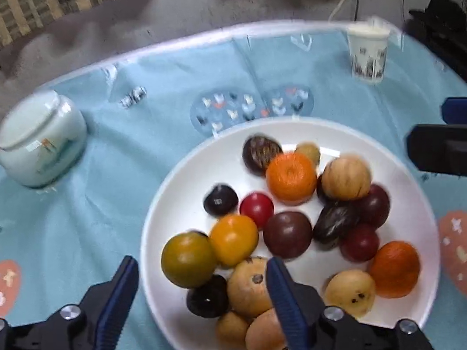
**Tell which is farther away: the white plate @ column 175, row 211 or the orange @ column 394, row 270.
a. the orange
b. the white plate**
b

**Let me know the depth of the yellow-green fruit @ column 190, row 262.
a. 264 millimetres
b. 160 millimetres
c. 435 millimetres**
b

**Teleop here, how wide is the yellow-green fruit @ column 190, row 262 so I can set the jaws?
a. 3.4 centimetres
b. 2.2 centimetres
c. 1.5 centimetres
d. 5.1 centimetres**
a

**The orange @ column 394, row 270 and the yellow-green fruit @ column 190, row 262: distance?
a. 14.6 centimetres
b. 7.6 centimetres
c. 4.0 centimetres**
a

